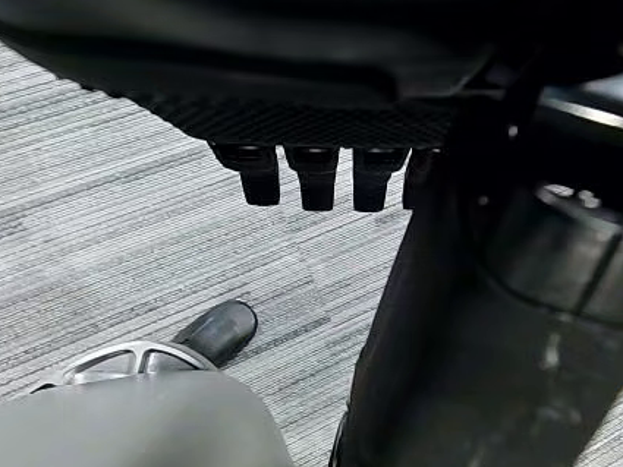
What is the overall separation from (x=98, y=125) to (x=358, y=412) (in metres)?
0.68

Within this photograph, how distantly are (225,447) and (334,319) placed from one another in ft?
1.62

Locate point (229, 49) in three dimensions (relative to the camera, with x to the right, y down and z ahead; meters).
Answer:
(-0.010, -0.024, 0.061)

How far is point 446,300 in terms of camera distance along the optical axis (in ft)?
0.15

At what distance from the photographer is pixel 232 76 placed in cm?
6.7

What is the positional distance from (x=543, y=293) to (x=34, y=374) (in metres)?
0.67

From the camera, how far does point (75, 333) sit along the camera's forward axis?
0.59 meters

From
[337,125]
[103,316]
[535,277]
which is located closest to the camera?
[535,277]

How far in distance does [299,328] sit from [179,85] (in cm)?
57.7

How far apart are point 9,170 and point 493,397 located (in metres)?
0.71

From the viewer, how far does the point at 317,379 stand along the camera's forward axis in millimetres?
612

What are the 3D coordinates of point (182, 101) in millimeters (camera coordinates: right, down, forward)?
(-20, -20, 73)

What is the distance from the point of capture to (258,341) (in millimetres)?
612

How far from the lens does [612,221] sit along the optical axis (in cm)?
4.0

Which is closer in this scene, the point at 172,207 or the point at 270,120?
the point at 270,120

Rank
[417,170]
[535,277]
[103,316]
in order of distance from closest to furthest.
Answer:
[535,277] < [417,170] < [103,316]

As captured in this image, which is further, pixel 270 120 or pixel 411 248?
pixel 270 120

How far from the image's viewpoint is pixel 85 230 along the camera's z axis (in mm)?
619

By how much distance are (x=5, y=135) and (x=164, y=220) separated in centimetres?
22.8

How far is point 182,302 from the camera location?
61.1 centimetres

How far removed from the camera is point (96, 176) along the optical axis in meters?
0.64

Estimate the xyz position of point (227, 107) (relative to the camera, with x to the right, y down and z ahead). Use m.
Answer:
(-0.014, -0.021, 0.078)

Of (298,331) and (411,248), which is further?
(298,331)
